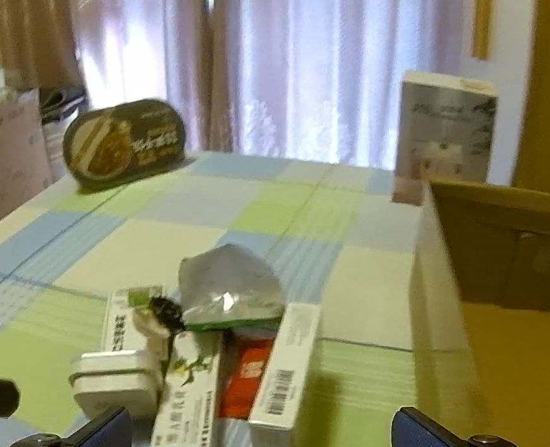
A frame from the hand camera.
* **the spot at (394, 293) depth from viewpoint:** 18.7 inches
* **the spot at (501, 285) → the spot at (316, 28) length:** 51.1 inches
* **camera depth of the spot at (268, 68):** 63.4 inches
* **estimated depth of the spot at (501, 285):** 17.2 inches
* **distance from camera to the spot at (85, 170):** 27.3 inches
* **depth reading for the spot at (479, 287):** 17.4 inches
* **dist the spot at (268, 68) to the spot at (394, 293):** 51.2 inches
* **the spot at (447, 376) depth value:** 9.2 inches
